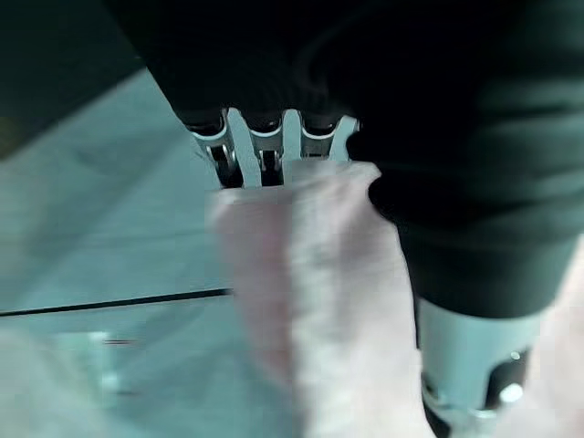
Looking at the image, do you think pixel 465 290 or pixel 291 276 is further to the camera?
pixel 291 276

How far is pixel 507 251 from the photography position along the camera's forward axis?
0.205 ft

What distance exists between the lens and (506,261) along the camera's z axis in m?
0.064

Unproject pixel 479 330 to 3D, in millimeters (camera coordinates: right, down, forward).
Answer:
(47, 25, 76)

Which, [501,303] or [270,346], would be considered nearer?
[501,303]

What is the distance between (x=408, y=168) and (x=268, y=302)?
143 millimetres

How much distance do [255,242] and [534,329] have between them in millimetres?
133

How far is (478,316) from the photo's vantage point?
7.4cm

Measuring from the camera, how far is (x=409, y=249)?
79 mm

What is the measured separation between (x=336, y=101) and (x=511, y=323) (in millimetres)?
71

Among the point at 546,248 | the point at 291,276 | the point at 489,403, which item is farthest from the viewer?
the point at 291,276

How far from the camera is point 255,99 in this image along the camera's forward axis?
86 millimetres

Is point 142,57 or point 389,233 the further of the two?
point 389,233

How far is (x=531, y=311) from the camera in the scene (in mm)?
71

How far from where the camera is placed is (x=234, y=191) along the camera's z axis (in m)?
0.157

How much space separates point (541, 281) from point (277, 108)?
82 mm

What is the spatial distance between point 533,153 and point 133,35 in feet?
0.306

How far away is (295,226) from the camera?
0.559 ft

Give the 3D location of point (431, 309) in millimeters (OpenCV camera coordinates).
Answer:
(38, 21, 83)

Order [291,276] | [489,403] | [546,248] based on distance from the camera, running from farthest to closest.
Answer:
[291,276] > [489,403] > [546,248]

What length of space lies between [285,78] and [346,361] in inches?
6.94

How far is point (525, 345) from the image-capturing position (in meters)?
0.078

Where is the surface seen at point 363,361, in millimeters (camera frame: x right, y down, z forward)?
(44, 85, 195)
